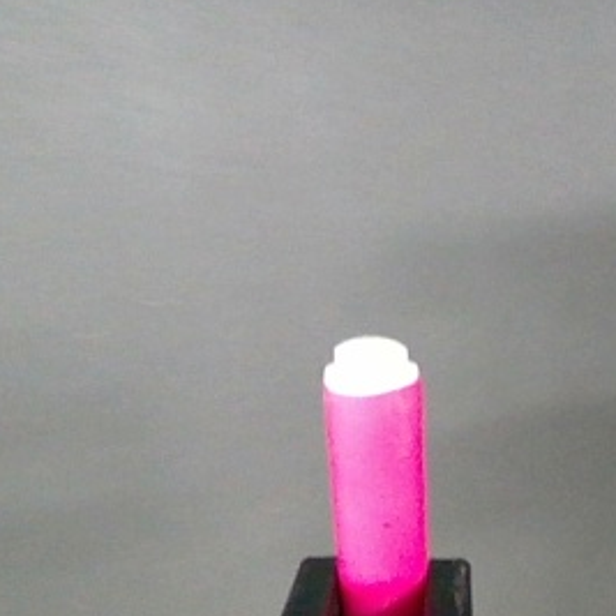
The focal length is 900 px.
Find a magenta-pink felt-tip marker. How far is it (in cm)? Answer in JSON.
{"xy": [372, 381], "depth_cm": 13.5}
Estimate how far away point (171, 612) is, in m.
0.334
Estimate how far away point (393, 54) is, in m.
0.293
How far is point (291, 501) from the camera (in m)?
0.325
